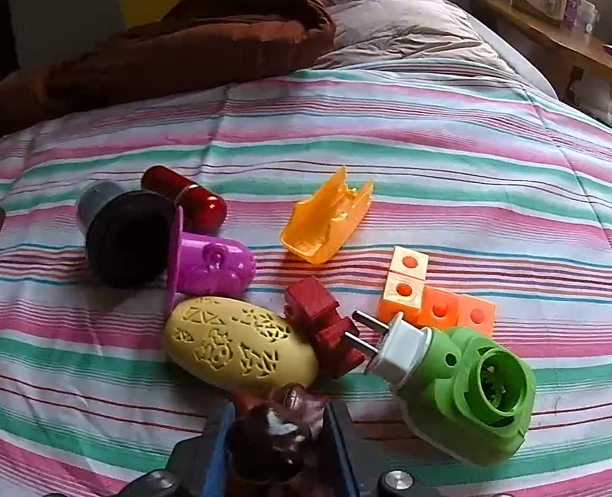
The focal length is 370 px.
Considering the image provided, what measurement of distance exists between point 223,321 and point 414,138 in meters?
0.218

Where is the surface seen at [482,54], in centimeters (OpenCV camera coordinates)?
(24.0, -27.6, 40.8)

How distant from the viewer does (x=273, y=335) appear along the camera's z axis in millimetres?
153

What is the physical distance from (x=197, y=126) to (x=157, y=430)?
0.832 ft

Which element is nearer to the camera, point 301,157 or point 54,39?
point 301,157

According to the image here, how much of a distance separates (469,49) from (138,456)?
1.837 ft

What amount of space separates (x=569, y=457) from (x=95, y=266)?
0.280m

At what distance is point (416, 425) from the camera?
0.127 meters

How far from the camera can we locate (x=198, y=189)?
0.219 meters

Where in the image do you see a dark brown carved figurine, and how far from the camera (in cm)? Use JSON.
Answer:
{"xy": [277, 452], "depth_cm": 9.0}

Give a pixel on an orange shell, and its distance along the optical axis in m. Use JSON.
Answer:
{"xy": [327, 223], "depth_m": 0.208}

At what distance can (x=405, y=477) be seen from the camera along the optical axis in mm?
70

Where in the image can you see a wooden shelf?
[577, 42]

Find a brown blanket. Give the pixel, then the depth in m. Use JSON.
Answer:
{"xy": [191, 42], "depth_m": 0.312}

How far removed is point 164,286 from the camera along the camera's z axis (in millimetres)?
199

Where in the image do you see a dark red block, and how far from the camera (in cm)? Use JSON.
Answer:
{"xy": [319, 319], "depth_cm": 15.5}

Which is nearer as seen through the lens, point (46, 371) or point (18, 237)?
point (46, 371)

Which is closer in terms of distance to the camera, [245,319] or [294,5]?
[245,319]

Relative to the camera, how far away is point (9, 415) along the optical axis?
0.461ft

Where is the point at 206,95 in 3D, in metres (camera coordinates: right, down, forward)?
(-0.096, -0.158, 0.338)

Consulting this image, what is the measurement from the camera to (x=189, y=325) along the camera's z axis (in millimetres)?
157

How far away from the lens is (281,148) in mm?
276

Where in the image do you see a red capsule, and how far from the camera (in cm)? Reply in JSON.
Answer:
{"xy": [188, 196], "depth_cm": 21.5}
